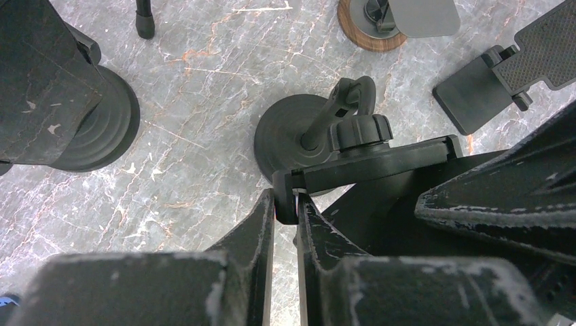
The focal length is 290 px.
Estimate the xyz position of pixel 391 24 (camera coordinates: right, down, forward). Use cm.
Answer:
(11.4, -16.1, 33.7)

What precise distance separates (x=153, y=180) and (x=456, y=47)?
15.44 inches

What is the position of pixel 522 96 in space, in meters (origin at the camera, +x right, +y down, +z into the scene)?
(0.235, -0.069, 0.297)

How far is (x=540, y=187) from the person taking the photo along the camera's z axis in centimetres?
6.3

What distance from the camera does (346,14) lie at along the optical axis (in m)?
0.35

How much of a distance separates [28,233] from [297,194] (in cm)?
30.1

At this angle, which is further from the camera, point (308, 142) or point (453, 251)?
point (308, 142)

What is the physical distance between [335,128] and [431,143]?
43 mm

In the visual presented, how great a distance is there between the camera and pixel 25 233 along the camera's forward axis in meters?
0.28

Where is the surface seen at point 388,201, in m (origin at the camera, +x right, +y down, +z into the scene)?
(0.044, 0.017, 0.137)

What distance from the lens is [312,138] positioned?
0.934 feet

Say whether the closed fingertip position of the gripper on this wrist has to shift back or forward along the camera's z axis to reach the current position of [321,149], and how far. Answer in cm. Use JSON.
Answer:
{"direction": "forward", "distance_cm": 16.1}

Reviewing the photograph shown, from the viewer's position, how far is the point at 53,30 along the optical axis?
0.425 ft

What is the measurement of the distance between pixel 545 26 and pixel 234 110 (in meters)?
0.31

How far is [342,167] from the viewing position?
0.12 metres

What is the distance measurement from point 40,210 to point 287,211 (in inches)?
11.48

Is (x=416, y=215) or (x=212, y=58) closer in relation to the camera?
(x=416, y=215)

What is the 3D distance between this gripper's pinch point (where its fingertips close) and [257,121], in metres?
0.19

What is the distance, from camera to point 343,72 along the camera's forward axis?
0.34m

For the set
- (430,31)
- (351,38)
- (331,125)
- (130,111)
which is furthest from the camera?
(351,38)

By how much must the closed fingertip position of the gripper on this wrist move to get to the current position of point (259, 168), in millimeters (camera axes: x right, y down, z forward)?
(-34, -14, 165)

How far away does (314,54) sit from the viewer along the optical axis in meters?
0.34

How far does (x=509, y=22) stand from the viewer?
1.251 ft

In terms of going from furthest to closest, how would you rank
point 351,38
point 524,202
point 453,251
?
point 351,38 → point 453,251 → point 524,202

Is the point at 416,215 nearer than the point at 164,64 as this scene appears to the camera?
Yes

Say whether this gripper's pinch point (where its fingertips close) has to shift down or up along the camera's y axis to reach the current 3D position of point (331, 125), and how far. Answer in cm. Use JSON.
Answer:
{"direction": "up", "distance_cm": 3.5}

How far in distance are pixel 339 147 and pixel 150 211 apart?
24.4 cm
